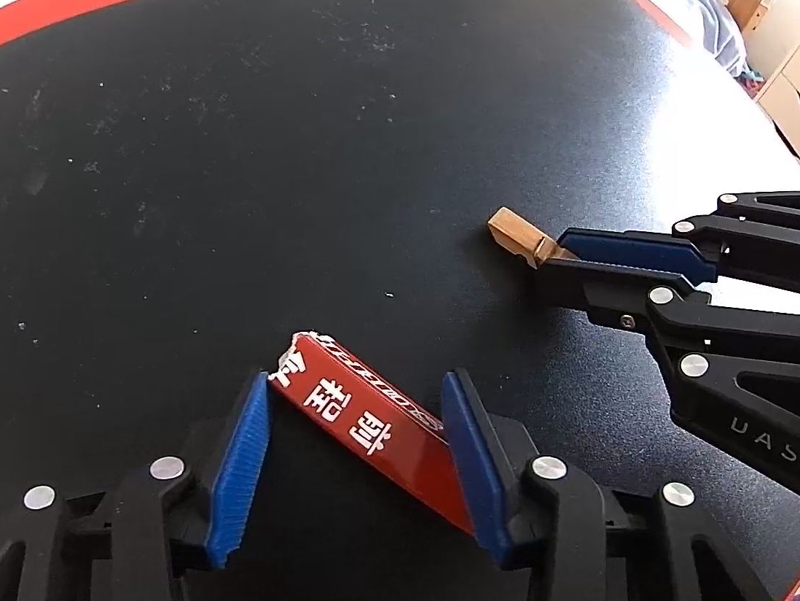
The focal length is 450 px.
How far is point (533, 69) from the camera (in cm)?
21.5
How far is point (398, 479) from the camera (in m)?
0.10
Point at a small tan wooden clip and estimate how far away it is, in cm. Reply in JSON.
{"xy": [521, 238], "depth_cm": 15.0}
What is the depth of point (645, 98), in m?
0.22
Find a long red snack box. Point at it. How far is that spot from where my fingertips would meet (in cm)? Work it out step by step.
Where the fingertips would meet: pixel (358, 390), depth ≈ 13.1 cm
Long red snack box: pixel (399, 439), depth ≈ 10.6 cm
Forward = object depth − fingertip depth = 10.6 − 13.1 = -2.5 cm
Right of the fingertips ≈ 1.0 cm
Down from the fingertips ≈ 0.7 cm
Total distance = √(forward² + right² + down²) = √((-2.5)² + 1.0² + 0.7²) = 2.8 cm
